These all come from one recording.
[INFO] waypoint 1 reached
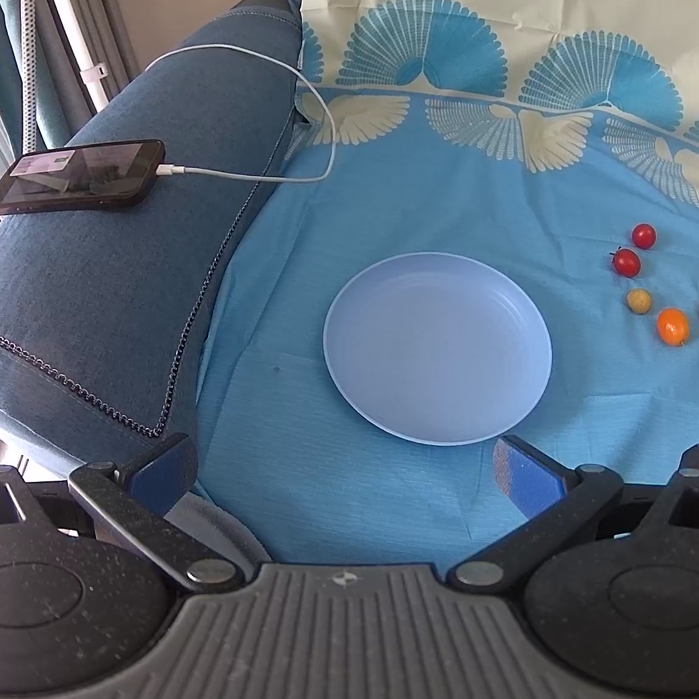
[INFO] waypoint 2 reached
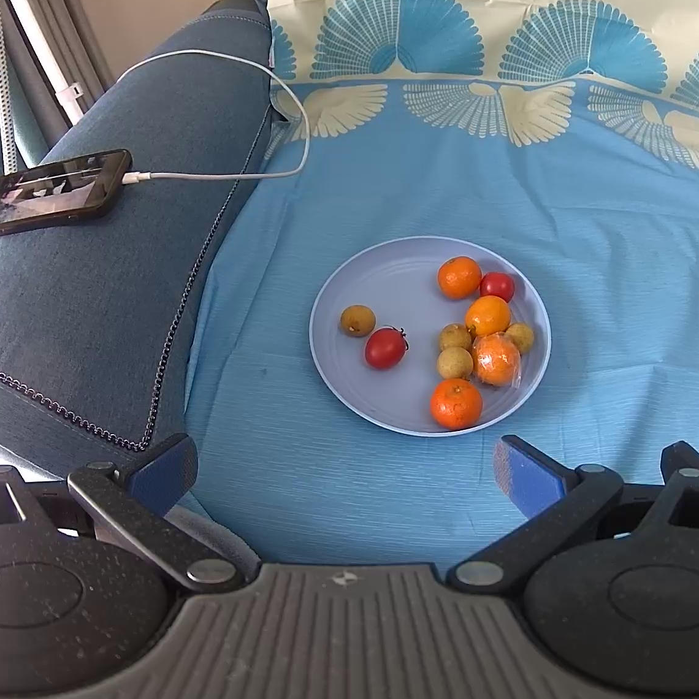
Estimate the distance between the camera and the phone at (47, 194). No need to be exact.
roughly 295 millimeters

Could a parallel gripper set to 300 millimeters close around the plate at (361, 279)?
yes

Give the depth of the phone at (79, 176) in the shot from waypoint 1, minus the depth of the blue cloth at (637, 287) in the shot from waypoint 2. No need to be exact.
-74 millimeters

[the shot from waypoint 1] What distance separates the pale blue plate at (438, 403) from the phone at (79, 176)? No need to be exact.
roughly 345 millimeters

